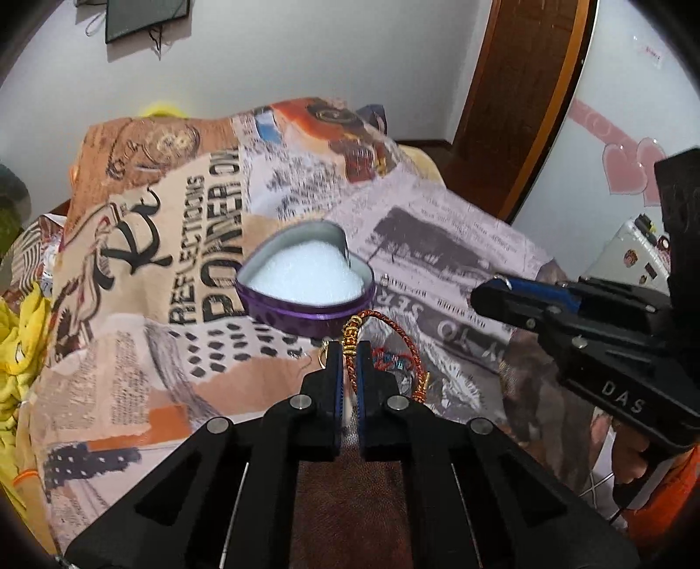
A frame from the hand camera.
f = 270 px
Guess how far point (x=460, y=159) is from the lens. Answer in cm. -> ~191.4 cm
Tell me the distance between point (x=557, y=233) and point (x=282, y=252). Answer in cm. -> ~117.3 cm
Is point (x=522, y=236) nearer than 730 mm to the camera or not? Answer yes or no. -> yes
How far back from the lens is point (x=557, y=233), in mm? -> ~891 mm
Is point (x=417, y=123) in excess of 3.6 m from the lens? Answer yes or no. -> no
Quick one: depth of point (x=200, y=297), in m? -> ~0.192 m
